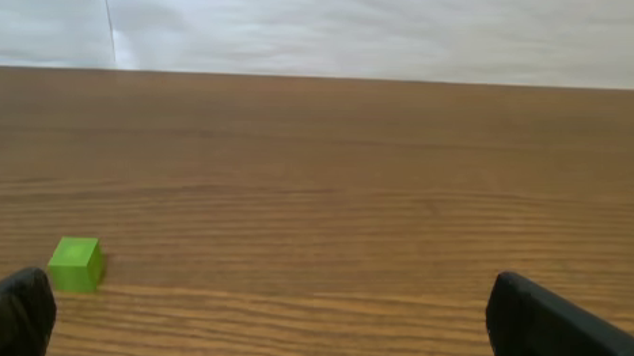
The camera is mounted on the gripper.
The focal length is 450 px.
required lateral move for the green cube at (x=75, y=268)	left
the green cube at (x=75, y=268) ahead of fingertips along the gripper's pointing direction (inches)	5.9
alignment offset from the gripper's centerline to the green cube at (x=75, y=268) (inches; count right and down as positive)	-5.2, 5.1
